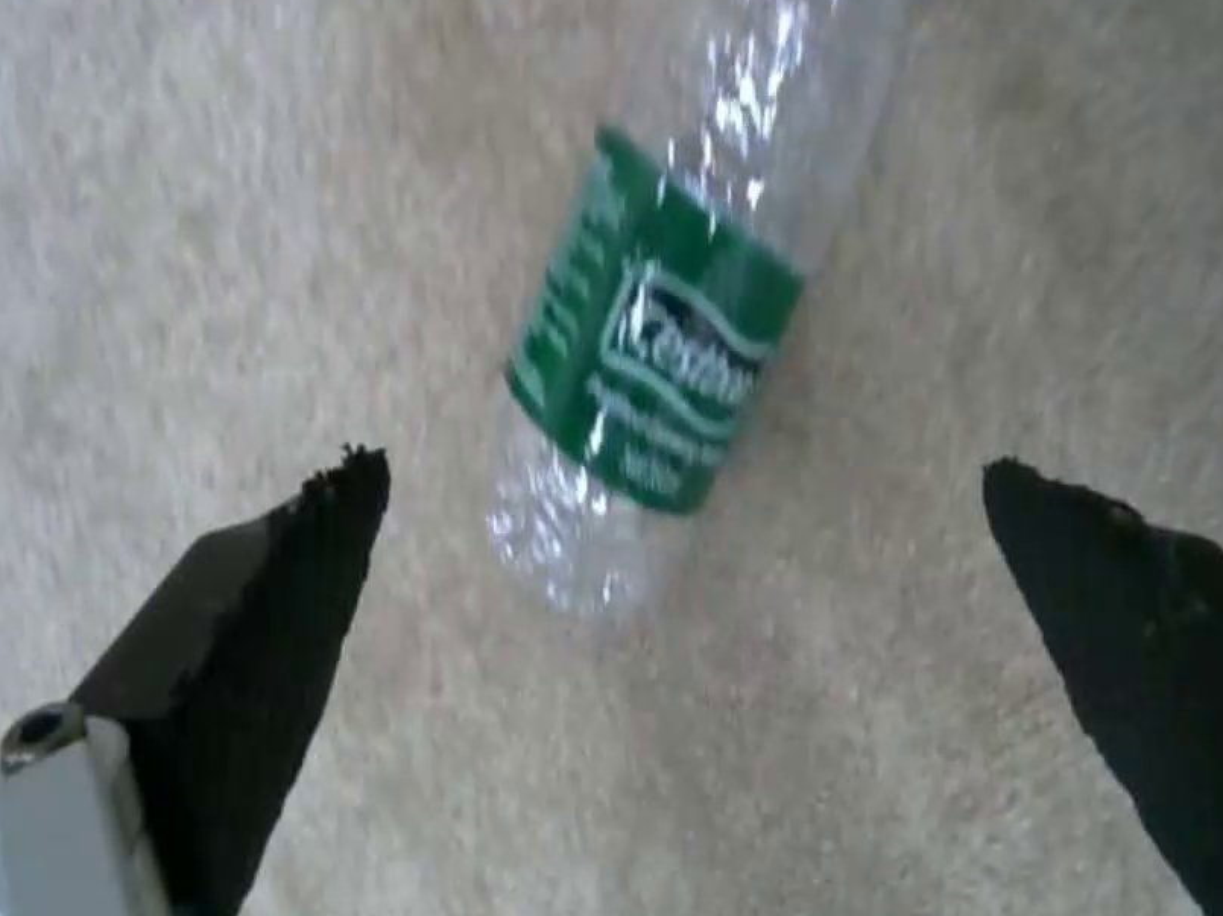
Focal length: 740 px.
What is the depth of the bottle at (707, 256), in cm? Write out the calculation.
Actual size ≈ 5.7 cm
Edge pixels: (579, 199), (798, 297)
Size in pixels = √((798 - 579)² + (297 - 199)²) = 240 px
Distance from the camera = focal length · actual size / size in pixels = 740 · 5.7 / 240 = 17.6 cm
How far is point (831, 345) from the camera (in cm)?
21.9
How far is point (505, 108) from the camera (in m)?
0.247
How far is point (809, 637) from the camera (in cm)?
23.5
